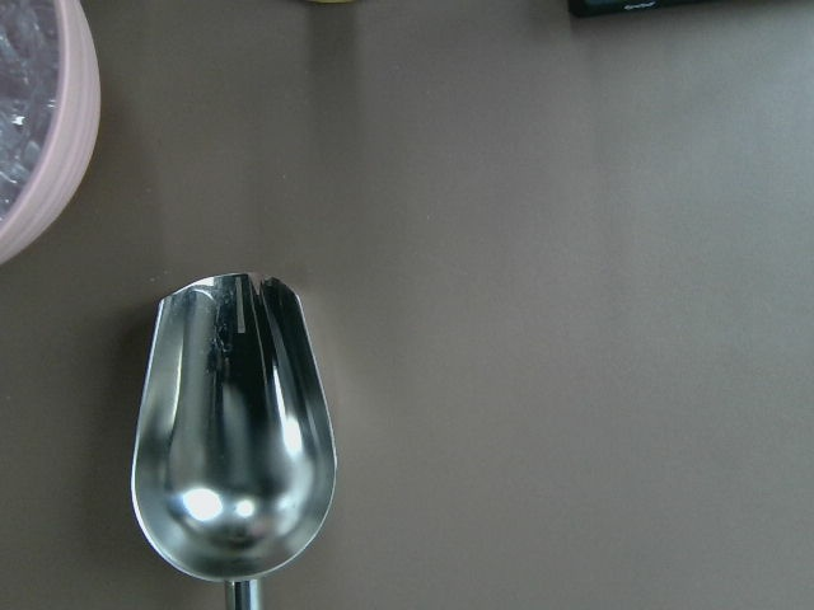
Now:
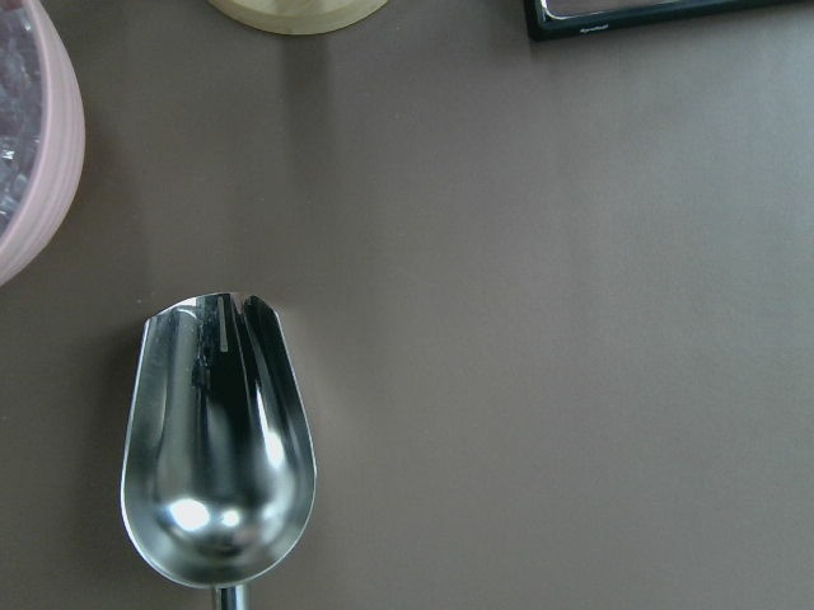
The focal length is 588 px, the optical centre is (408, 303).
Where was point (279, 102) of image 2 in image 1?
[304, 73]
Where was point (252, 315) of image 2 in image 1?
[271, 297]
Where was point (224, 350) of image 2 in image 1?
[241, 331]
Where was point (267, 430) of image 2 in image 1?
[285, 417]
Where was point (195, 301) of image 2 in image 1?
[211, 281]
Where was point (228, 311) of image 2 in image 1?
[246, 293]
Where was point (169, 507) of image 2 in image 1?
[181, 496]
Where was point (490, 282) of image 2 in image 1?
[520, 270]
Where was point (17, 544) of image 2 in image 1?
[20, 529]
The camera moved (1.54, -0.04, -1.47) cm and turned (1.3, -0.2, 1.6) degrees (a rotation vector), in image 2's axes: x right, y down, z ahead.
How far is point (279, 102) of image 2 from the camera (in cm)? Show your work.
In image 1: (304, 73)
Lens distortion: small
With the camera's turn undone = (304, 73) rotated by (-1.3, 0.2, -1.6) degrees = (301, 91)
Parallax in x = 301 - 279 = 22 px
Pixels from centre = 301 - 408 = -107 px
Depth = (focal length * move right - pixels from centre * move ahead) / parallax = (588 * 1.54 - (-107) * (-1.47)) / 22 = (905.52 - 157.29) / 22 = 748.23 / 22 = 34.0 cm
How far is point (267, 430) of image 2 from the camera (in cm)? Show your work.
In image 1: (285, 417)
Lens distortion: small
With the camera's turn undone = (285, 417) rotated by (-1.3, 0.2, -1.6) degrees = (290, 434)
Parallax in x = 290 - 267 = 23 px
Pixels from centre = 290 - 408 = -118 px
Depth = (focal length * move right - pixels from centre * move ahead) / parallax = (588 * 1.54 - (-118) * (-1.47)) / 23 = (905.52 - 173.46) / 23 = 732.06 / 23 = 31.8 cm
